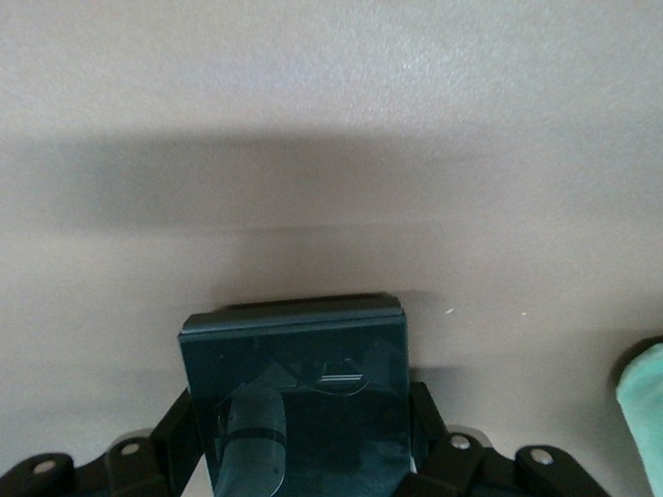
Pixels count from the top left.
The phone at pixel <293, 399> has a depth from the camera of 13.0 centimeters.
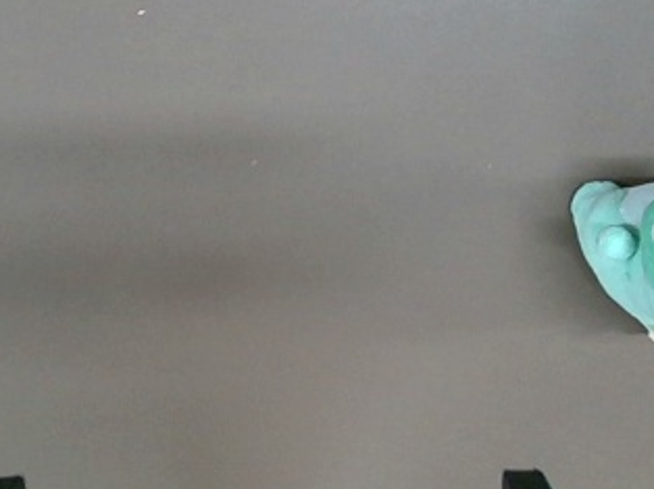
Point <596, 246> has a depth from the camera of 54.6 centimeters.
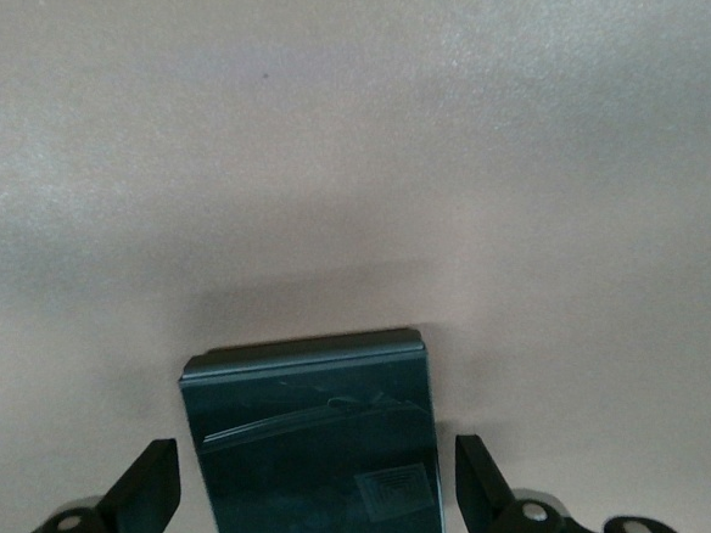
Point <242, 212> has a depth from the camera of 13.5 centimeters.
